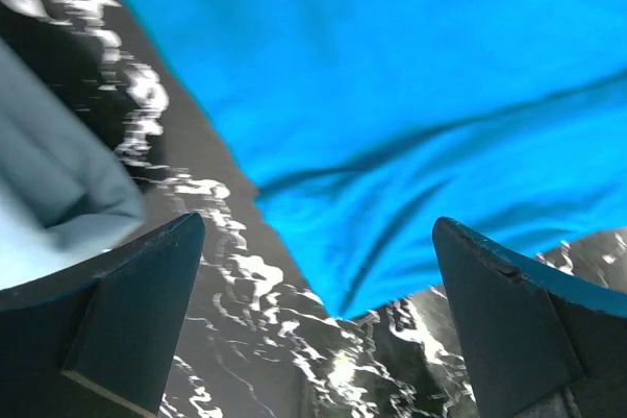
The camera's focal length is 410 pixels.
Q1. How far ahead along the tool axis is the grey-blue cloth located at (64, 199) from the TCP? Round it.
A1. Still 5 centimetres.

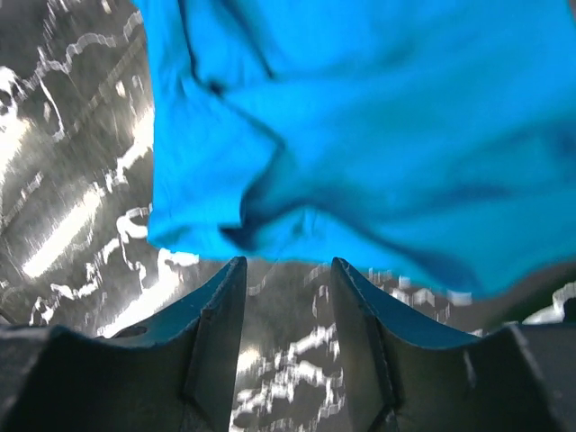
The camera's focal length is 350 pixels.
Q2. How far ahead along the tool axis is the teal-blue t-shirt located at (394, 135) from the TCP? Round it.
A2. Still 7 centimetres.

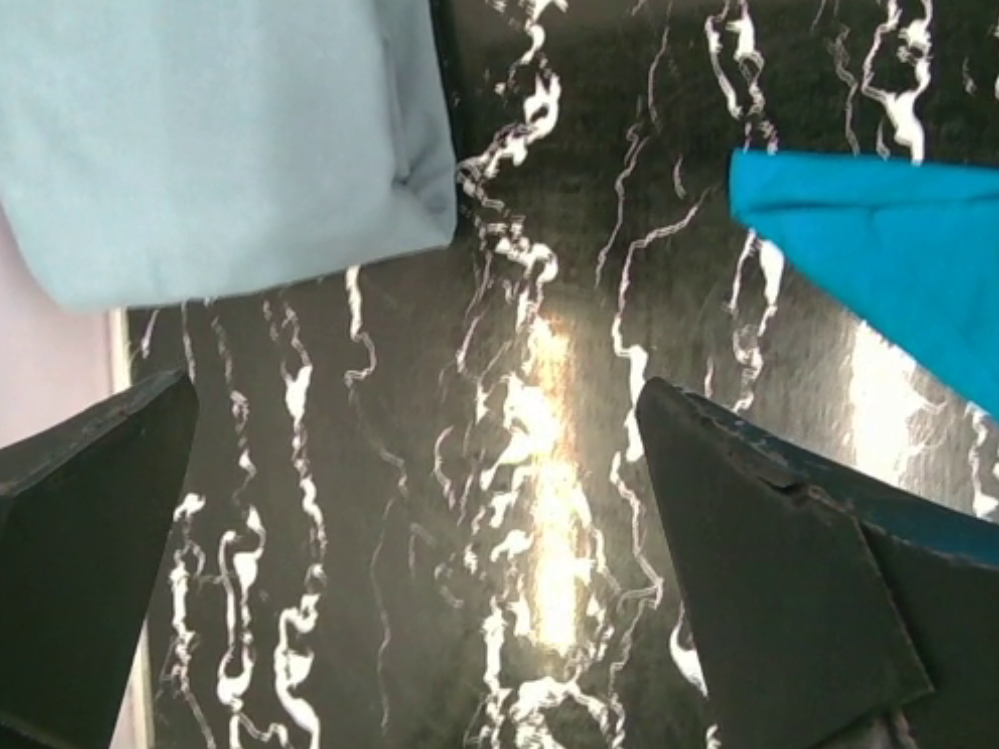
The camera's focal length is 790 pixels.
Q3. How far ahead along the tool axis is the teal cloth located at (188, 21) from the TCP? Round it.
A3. Still 24 centimetres.

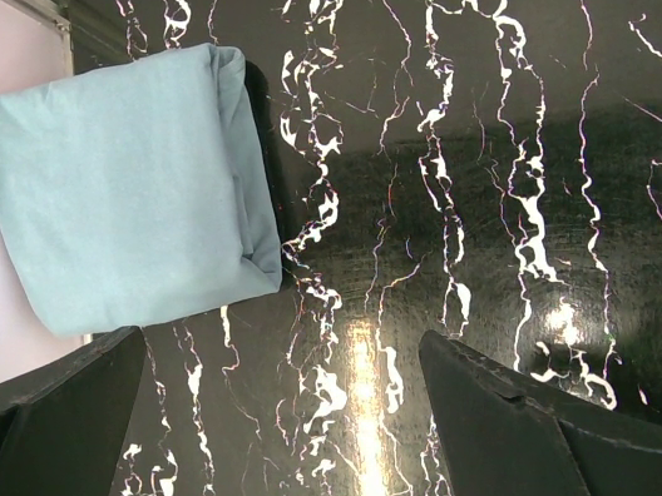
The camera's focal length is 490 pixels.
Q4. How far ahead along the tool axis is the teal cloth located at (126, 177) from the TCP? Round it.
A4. Still 23 centimetres.

